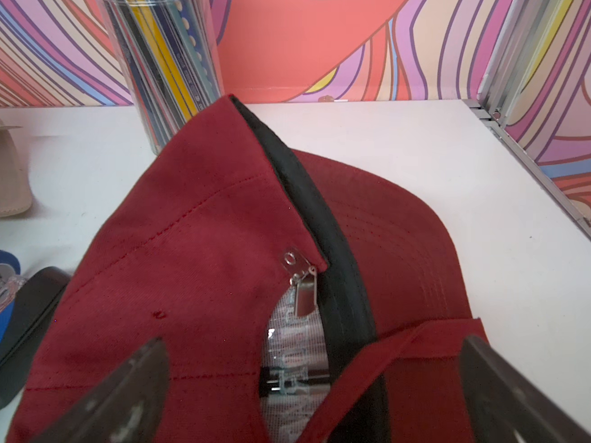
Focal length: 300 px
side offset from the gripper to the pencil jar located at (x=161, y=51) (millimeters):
left: 130
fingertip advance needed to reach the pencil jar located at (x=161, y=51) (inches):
8.0
